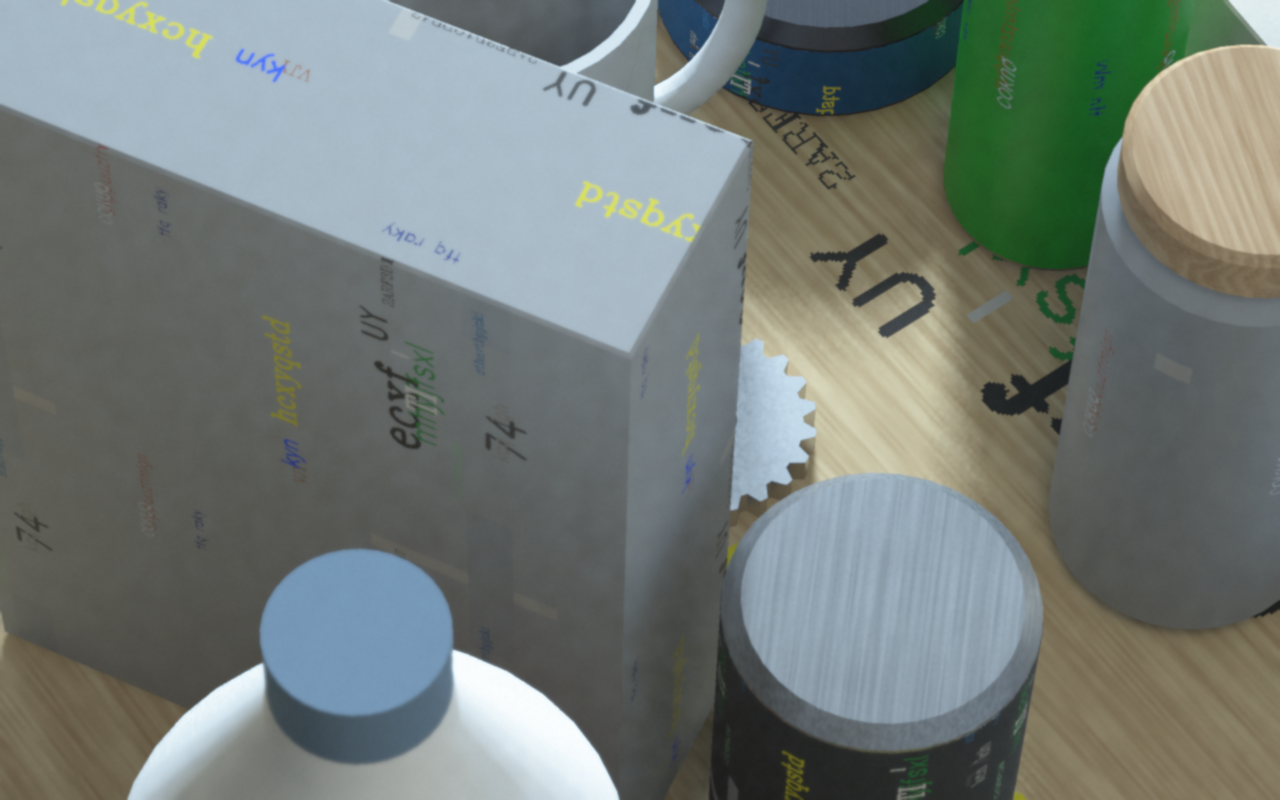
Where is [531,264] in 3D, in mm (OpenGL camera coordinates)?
(-20, 26, -889)

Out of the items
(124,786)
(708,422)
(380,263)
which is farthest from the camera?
(124,786)

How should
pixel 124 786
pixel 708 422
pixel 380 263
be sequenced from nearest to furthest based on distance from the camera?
pixel 380 263
pixel 708 422
pixel 124 786

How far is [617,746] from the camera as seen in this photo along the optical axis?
100.3 centimetres

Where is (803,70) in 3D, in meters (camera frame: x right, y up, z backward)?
(0.040, 0.081, -1.158)

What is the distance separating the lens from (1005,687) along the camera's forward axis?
0.952 metres

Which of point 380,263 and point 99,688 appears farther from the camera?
point 99,688

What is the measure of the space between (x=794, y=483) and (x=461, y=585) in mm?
161

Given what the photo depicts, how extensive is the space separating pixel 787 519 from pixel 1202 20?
23.3 cm

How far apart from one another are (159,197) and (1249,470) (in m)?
0.266

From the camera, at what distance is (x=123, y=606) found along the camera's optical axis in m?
1.055

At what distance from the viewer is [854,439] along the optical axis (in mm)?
1126

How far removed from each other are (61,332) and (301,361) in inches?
2.45

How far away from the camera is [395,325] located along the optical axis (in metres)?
0.906

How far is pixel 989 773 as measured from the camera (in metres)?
0.973

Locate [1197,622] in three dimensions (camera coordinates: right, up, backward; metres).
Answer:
(0.129, -0.051, -1.089)

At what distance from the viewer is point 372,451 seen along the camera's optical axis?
949mm

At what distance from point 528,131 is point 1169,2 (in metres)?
0.221

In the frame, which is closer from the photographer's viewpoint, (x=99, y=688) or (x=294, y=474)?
(x=294, y=474)

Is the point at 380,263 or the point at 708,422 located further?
the point at 708,422

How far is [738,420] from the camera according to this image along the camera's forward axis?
3.672 ft

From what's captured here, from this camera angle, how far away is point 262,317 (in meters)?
0.926

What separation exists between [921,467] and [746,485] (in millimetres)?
44
